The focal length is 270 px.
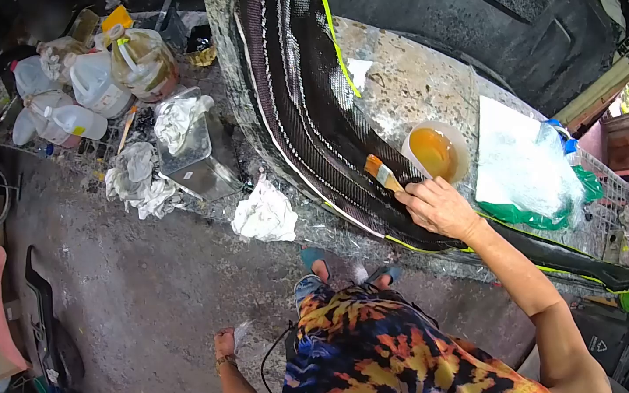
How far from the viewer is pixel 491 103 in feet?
2.295

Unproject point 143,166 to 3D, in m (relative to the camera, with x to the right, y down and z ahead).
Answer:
(-0.433, -0.077, 0.570)

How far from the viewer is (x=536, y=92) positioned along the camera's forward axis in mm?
1217

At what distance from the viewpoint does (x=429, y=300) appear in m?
1.412

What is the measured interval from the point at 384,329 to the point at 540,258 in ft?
2.161

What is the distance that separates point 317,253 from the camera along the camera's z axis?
4.416 feet

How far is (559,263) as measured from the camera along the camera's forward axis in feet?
1.965

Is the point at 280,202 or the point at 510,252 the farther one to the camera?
the point at 280,202

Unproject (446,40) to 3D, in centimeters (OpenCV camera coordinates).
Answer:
(71.1, -91.8, 121.6)

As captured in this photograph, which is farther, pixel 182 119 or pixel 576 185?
pixel 576 185

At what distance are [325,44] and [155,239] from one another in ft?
4.933

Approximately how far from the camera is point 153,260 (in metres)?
1.405

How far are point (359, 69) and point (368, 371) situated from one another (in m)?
0.724

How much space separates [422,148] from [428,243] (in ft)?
0.844

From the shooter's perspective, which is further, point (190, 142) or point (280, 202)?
point (280, 202)

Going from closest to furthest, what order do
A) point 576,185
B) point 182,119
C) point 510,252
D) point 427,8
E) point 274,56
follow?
point 274,56 < point 510,252 < point 182,119 < point 576,185 < point 427,8

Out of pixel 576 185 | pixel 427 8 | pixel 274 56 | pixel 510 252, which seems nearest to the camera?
pixel 274 56

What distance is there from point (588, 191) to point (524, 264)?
0.765m

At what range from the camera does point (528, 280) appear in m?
0.320

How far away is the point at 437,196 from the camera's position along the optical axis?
0.397 m

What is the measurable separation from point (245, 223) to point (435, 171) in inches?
20.03

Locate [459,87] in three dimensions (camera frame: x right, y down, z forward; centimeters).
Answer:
(44.3, -35.2, 70.8)

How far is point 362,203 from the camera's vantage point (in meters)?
0.509
